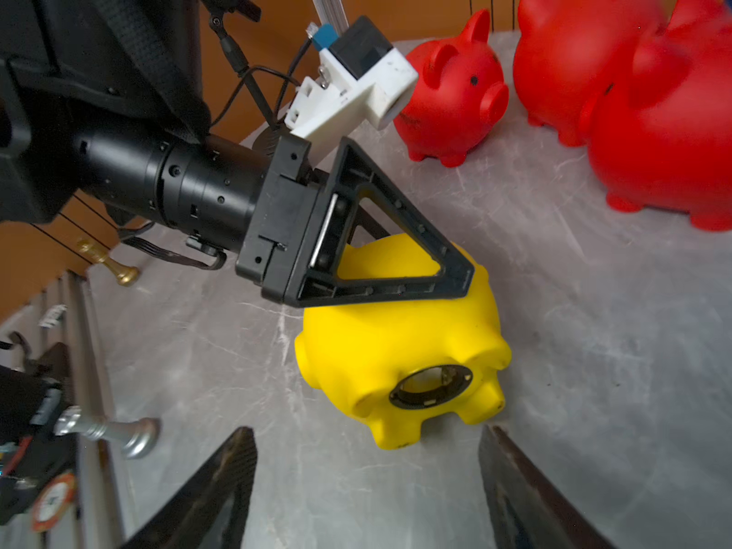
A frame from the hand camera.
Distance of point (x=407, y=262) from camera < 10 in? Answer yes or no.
yes

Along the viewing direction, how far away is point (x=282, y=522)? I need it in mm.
200

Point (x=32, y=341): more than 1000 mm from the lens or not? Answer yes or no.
no

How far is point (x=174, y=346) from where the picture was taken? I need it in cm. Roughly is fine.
34

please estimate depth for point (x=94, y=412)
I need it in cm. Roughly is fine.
32

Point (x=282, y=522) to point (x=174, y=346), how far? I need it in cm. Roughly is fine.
22

